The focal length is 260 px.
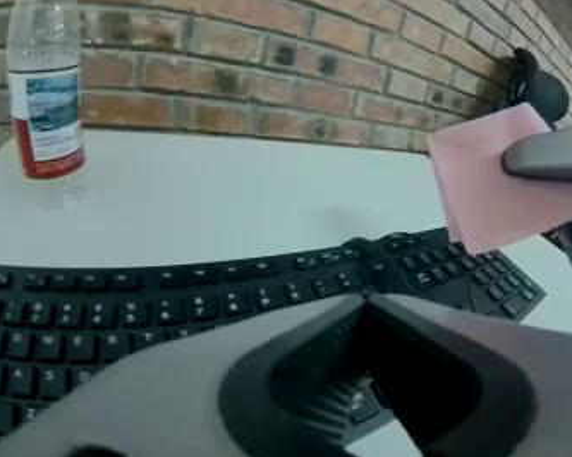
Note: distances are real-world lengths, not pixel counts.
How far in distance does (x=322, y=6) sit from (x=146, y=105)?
0.32m

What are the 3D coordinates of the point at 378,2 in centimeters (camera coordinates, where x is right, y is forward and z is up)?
(14.0, 32.1, 39.0)

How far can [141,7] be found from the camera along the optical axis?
0.28 metres

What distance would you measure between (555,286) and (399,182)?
280mm

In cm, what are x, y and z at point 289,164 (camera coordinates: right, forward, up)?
(0.3, 38.8, 9.7)

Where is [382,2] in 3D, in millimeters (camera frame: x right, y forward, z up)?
(147, 322, 393)

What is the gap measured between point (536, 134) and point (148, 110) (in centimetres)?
47.9

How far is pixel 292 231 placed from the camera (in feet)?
0.88

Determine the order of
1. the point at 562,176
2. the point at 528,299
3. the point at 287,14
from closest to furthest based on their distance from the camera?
the point at 562,176 → the point at 528,299 → the point at 287,14

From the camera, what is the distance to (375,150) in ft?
1.69

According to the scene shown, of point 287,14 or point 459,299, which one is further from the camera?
point 287,14

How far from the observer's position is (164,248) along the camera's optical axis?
0.23m

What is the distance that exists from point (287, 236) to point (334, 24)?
35.6 cm

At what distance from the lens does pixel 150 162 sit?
32.6 cm

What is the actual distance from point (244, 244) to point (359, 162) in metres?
0.29

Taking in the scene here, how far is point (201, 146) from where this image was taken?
1.266 ft

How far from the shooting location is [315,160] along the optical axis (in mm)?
414

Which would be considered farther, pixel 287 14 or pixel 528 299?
pixel 287 14

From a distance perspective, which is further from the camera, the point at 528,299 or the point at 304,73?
the point at 304,73

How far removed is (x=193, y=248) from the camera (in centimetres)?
23.0

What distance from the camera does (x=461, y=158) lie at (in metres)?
0.16

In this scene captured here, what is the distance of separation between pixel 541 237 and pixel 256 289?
1.501 feet

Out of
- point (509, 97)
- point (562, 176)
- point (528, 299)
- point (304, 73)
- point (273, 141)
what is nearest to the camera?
point (562, 176)
